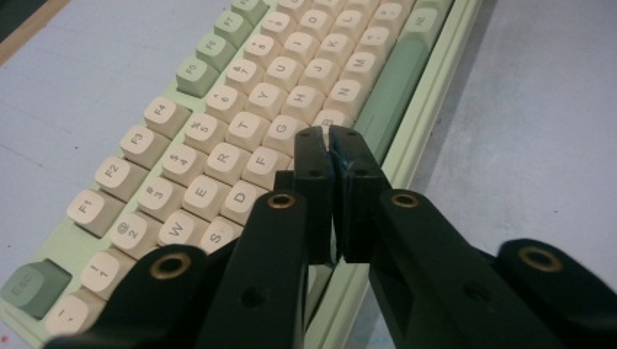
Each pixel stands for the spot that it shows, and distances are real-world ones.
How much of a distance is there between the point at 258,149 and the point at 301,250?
88 millimetres

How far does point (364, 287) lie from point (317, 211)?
53 mm

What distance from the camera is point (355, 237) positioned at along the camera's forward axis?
0.282 feet

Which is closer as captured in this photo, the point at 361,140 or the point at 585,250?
the point at 361,140

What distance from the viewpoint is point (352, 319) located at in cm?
12.0

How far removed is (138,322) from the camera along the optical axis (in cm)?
5.0

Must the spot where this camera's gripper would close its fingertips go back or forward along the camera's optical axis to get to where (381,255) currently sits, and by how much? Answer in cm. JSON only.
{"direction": "back", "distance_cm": 2.6}

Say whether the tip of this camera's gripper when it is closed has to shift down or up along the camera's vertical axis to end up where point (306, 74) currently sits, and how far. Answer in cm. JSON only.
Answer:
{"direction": "up", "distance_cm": 4.6}

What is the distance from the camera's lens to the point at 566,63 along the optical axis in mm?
162

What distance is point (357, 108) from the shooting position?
0.15 meters

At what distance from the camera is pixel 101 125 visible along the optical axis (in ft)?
0.74

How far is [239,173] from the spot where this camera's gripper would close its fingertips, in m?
0.05

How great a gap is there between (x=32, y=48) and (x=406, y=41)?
353 mm

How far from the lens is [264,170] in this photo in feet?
0.45

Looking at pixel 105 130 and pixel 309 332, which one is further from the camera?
pixel 105 130

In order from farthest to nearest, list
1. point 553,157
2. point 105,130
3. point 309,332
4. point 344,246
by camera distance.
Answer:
point 105,130 → point 553,157 → point 309,332 → point 344,246

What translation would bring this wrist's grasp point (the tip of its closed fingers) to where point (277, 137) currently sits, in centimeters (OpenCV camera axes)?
(-1.9, -1.3, 3.7)

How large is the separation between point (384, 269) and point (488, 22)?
18.0 centimetres

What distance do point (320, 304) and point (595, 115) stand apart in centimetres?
15.3

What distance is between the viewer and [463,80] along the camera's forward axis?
0.563 feet

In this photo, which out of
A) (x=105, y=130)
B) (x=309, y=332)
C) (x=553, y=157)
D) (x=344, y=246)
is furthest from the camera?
(x=105, y=130)

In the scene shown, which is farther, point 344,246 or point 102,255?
point 102,255

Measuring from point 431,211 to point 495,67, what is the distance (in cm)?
13.9

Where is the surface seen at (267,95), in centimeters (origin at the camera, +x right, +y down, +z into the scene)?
(-2.1, -4.0, 15.8)

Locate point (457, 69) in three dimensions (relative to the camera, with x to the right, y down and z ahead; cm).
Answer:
(8.3, -6.0, 17.6)

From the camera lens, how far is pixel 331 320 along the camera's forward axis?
0.370 ft

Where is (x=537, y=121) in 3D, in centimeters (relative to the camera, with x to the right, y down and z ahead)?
(11.0, -2.6, 15.1)
